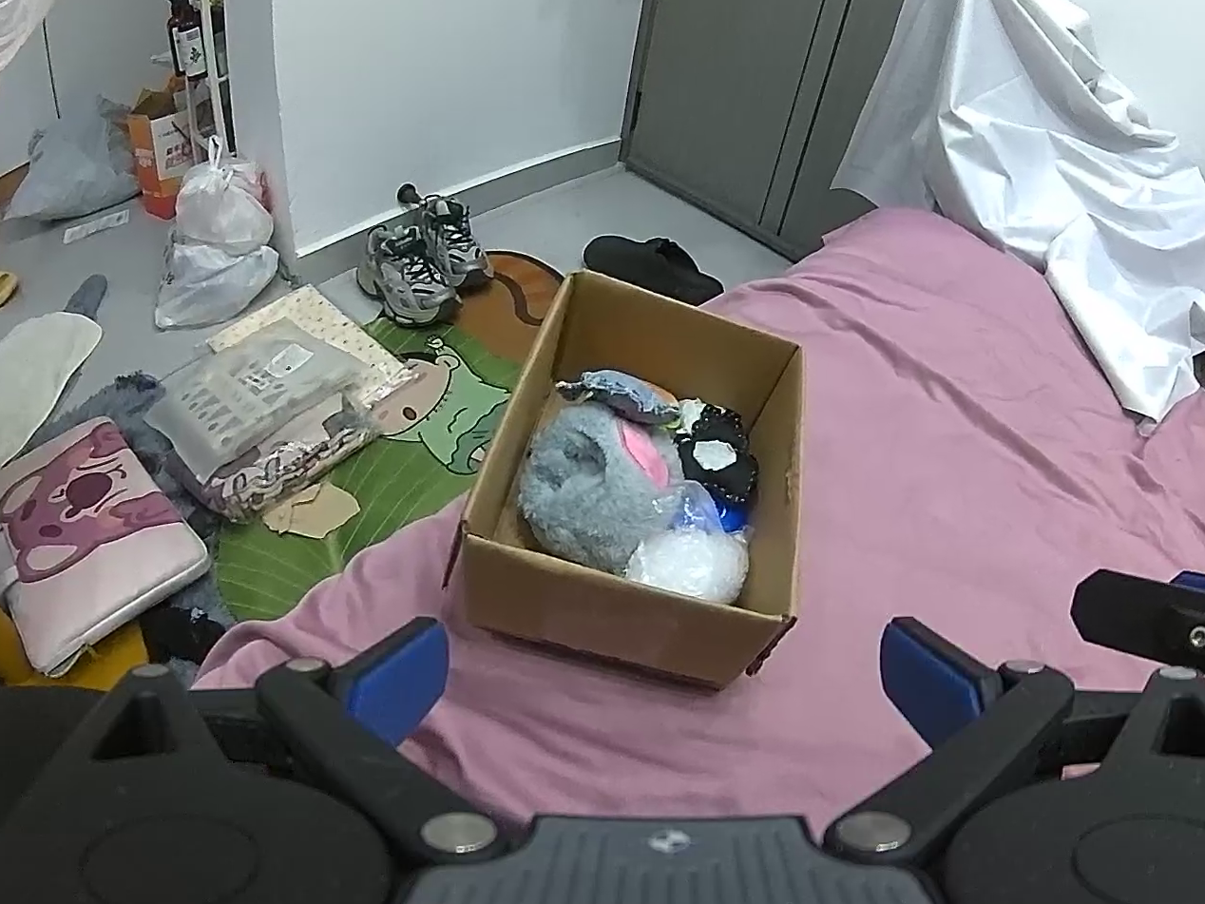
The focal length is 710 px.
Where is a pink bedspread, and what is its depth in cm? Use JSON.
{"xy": [977, 468], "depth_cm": 50.7}
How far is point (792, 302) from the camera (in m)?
0.599
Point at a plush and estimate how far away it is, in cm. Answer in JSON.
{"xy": [597, 471], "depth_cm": 35.8}
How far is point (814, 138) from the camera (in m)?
1.347
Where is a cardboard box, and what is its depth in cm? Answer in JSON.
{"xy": [523, 592], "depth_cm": 30.5}
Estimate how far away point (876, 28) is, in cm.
112.5
